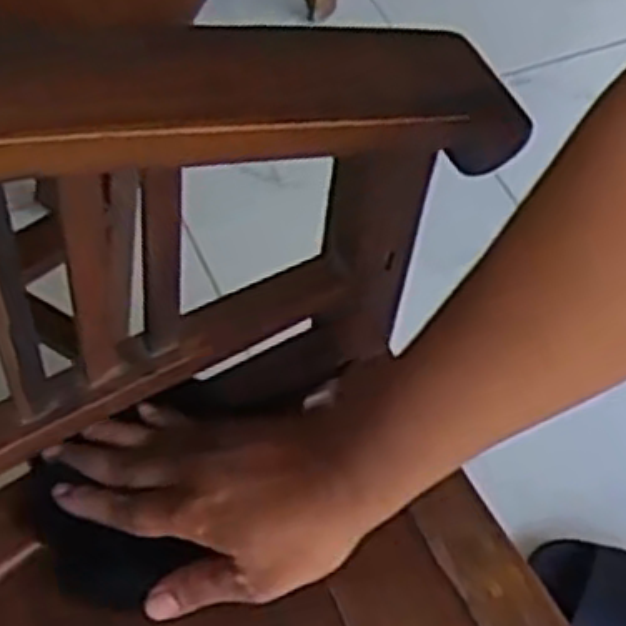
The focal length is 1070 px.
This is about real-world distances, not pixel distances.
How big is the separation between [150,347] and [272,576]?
0.131m

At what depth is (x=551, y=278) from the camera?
0.439 meters

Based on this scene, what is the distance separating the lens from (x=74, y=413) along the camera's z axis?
0.531 m

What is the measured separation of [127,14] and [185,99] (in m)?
0.218

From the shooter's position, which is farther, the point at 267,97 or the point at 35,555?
the point at 35,555

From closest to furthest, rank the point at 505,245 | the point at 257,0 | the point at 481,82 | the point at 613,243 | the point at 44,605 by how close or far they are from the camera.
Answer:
1. the point at 613,243
2. the point at 505,245
3. the point at 481,82
4. the point at 44,605
5. the point at 257,0

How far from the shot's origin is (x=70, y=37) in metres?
0.419

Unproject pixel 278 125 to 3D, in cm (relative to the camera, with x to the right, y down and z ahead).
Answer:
(-1.4, -7.6, 43.1)

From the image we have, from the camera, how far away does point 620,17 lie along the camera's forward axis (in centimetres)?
158.9

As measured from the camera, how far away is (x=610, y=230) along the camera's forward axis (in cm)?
41.7

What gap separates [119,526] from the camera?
1.895 ft

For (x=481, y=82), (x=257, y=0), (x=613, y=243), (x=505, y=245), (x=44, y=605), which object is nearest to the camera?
(x=613, y=243)

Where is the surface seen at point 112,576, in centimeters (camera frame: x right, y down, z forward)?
(-10.8, 14.1, 57.4)

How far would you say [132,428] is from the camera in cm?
61.3

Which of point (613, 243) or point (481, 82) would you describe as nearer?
point (613, 243)

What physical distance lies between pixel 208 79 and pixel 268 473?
0.214 metres

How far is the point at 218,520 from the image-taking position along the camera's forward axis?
548 millimetres

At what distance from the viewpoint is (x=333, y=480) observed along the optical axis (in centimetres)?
52.1

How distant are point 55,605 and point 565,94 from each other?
1102 millimetres

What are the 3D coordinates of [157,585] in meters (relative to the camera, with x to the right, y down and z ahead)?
(-0.083, 0.144, 0.570)

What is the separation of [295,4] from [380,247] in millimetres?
1037

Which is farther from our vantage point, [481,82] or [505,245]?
[481,82]

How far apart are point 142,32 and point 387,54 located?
123 mm
